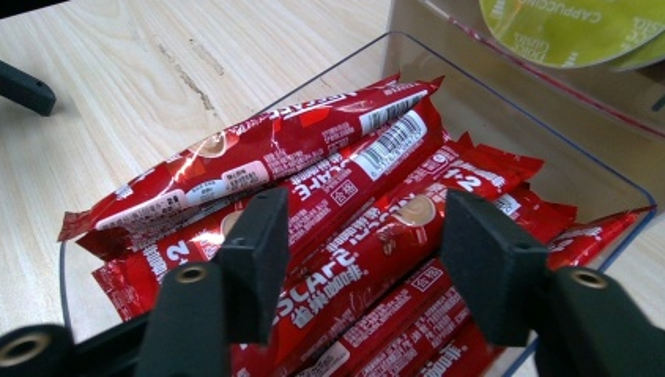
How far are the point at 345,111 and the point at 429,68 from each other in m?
0.05

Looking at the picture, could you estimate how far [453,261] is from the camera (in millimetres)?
89

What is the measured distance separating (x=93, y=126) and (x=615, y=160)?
27.7 cm

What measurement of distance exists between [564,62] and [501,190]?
0.139 ft

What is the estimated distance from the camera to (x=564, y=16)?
9.6 centimetres

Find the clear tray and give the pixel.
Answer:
(505, 101)

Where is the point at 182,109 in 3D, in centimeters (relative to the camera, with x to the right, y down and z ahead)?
(-10.5, -5.5, 23.8)

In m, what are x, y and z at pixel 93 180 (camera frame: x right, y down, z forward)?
(-0.142, -0.005, 0.203)

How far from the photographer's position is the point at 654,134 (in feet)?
0.32

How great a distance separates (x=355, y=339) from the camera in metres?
0.10

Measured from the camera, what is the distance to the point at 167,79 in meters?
0.25

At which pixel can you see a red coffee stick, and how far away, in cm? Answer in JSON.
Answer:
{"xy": [377, 253], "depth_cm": 10.1}

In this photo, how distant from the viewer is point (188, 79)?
25.5 cm

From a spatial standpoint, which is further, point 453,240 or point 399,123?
point 399,123

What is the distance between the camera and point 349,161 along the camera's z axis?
134 millimetres

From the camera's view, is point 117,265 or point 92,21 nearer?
point 117,265

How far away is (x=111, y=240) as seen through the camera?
117 mm

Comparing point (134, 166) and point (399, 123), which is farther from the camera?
point (134, 166)

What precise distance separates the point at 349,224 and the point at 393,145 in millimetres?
37
